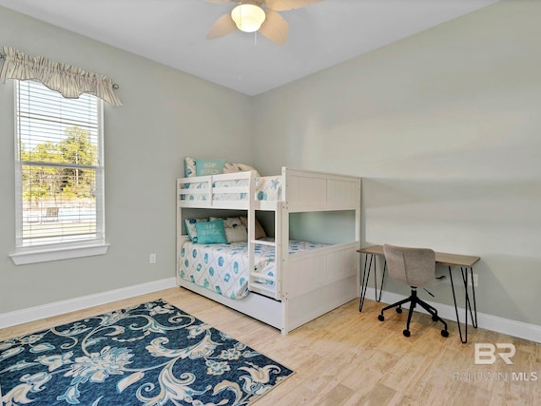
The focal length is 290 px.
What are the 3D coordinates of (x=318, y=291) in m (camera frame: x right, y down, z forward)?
(0.45, 0.84, 2.70)

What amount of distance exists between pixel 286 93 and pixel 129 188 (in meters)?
2.39

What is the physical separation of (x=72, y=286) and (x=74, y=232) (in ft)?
1.74

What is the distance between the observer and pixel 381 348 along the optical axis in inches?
83.8

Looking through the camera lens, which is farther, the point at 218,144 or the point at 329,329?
the point at 218,144

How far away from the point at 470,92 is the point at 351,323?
2.27 meters

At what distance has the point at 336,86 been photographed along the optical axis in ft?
11.2

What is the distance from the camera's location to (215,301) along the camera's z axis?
9.99ft

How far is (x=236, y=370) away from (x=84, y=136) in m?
2.60

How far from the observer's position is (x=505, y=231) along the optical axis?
2.36 metres

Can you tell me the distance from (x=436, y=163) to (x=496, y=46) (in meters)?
1.02

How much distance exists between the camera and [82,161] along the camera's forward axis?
9.24 ft

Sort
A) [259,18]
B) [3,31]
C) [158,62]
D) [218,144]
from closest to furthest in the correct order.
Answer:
[259,18] < [3,31] < [158,62] < [218,144]

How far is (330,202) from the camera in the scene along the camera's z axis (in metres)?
2.80

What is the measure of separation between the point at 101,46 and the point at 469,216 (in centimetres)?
391

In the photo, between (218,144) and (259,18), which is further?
(218,144)

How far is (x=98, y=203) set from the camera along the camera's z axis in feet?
9.62

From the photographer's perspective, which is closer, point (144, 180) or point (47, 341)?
point (47, 341)

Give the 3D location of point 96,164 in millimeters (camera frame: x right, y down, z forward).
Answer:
(-1794, -401, 2903)

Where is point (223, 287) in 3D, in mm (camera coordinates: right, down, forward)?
(-469, 847, 2845)

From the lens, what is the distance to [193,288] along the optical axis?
3.32m

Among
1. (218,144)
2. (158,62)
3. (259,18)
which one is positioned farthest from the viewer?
(218,144)

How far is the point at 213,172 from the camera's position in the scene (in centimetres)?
362
